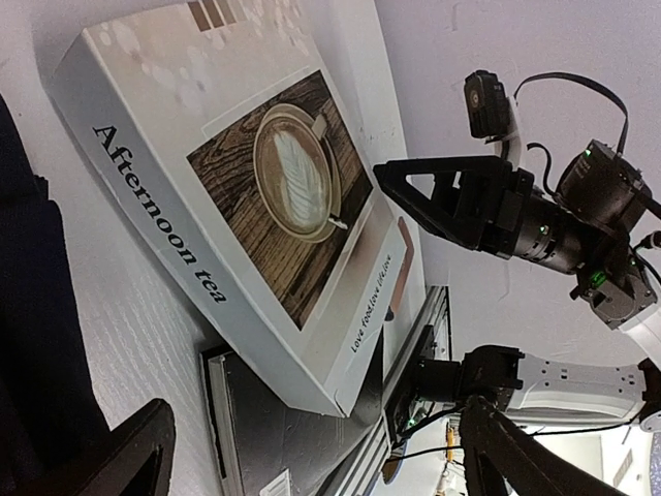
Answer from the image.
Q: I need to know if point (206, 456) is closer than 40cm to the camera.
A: Yes
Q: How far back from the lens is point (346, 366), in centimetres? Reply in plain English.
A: I'd say 19.2cm.
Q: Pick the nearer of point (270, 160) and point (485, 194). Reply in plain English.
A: I'd say point (270, 160).
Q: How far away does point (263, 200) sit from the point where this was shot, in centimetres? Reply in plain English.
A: About 15.3cm.
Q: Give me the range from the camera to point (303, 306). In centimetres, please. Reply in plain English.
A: Around 16.8cm.
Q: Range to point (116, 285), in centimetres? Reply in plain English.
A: Maybe 14.1cm.
